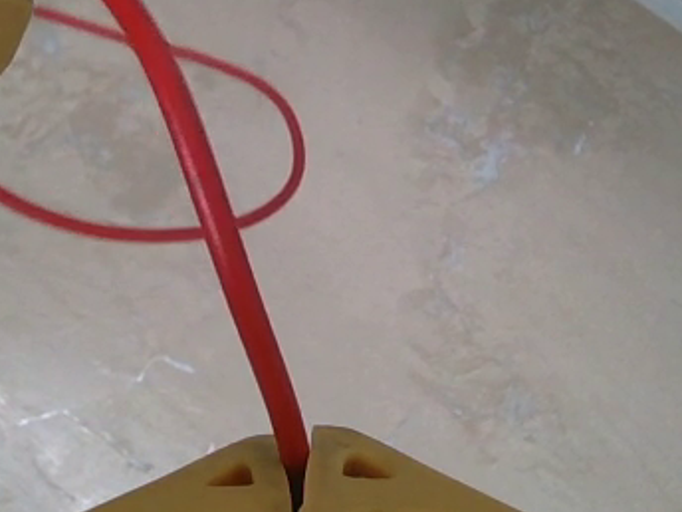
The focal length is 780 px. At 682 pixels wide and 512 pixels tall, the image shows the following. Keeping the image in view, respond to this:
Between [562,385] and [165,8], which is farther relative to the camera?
[165,8]

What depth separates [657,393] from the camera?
34.9 cm

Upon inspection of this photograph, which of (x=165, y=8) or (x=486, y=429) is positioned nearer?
(x=486, y=429)

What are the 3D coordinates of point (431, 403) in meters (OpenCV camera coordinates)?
(0.039, 0.064, 0.352)

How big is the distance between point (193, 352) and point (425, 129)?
14.8 cm

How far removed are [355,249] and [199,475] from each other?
280mm

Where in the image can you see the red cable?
[213,215]

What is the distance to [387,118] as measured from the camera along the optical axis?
365mm

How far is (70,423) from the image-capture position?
35.7 cm

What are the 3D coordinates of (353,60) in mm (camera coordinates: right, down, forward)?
(6, -94, 369)

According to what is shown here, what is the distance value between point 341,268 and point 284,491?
0.281m

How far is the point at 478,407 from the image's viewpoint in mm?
351

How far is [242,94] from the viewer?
0.369m

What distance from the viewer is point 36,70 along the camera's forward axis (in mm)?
374

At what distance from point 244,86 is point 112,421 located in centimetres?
16.7

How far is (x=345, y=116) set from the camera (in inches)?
14.40

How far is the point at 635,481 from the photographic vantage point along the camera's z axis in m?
0.346
